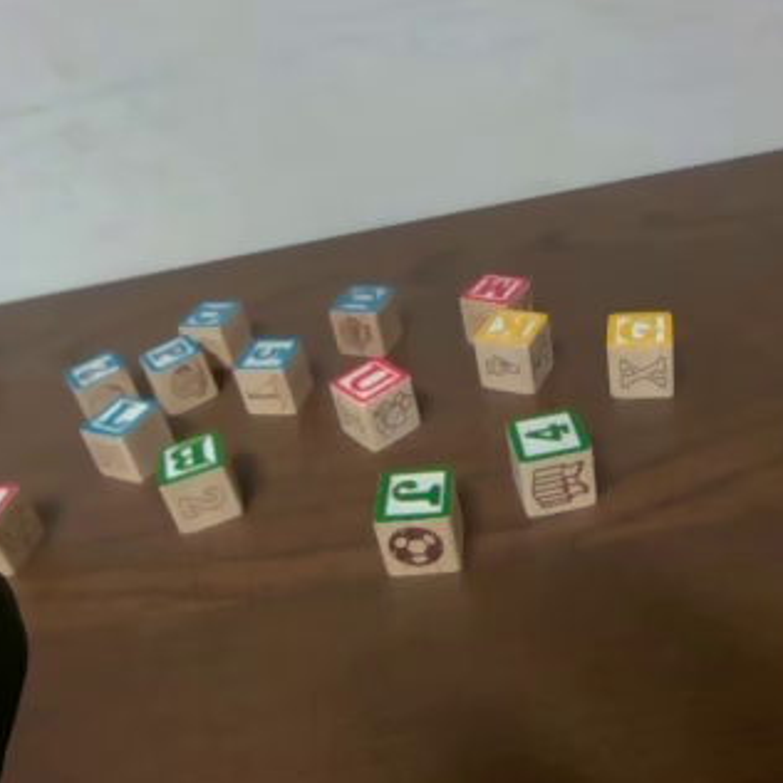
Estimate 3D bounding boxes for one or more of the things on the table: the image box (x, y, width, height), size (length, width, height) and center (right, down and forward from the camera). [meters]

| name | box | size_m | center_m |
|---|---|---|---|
| wooden alphabet block | [374, 468, 89, 109] | [0.033, 0.028, 0.031] | [0.013, 0.054, 0.327] |
| wooden alphabet block | [508, 409, 89, 109] | [0.031, 0.025, 0.031] | [0.067, 0.032, 0.338] |

